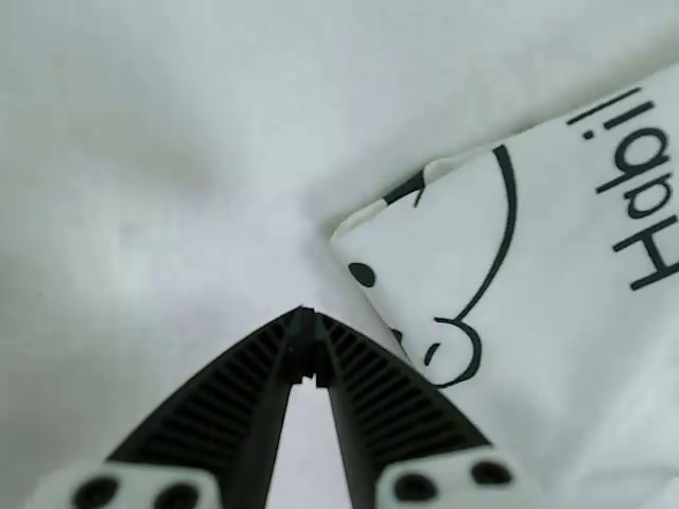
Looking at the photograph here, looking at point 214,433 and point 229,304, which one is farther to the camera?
point 229,304

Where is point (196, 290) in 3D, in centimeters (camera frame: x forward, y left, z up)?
(17.4, 5.2, -1.3)

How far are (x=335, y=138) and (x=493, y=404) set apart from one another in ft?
0.386

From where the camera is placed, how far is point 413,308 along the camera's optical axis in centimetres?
17.4

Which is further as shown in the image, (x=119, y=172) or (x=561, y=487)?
(x=561, y=487)

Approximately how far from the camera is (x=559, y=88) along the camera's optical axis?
0.491ft

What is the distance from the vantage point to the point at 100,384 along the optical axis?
0.189 meters

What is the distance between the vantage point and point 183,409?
92mm

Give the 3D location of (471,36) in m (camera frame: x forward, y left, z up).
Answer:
(0.145, -0.040, 0.065)

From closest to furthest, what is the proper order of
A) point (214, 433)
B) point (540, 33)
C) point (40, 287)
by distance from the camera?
point (214, 433)
point (540, 33)
point (40, 287)

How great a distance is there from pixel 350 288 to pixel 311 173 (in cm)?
4.4

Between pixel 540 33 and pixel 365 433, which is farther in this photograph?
pixel 540 33

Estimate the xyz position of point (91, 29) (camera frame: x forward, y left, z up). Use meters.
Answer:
(0.145, 0.075, 0.068)

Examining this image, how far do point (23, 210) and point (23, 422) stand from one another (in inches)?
3.62

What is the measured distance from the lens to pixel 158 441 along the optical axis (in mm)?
84

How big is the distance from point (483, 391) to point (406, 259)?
0.062 meters

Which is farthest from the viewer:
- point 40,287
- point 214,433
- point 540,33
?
point 40,287

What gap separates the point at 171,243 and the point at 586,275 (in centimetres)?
14.5

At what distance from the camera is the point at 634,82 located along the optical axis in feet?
0.487

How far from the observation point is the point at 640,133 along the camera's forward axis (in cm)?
15.1

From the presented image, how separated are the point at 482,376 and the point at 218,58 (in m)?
0.144

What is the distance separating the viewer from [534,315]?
172 mm

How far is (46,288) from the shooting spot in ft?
0.574
